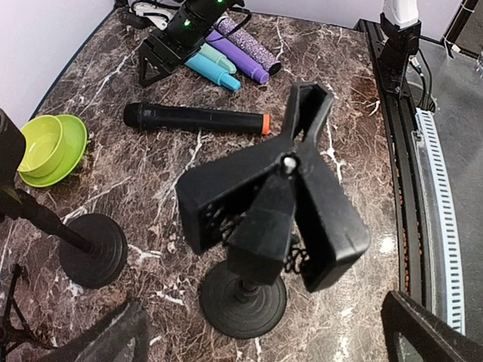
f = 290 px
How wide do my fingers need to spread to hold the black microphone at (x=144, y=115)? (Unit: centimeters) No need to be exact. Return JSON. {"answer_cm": 3}
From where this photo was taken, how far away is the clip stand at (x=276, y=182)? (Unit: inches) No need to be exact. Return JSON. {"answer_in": 3}
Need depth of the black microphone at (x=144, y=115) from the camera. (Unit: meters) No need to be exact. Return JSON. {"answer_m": 0.43}
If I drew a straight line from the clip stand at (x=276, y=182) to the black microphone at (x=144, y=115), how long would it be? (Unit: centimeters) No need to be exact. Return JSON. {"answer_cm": 41}
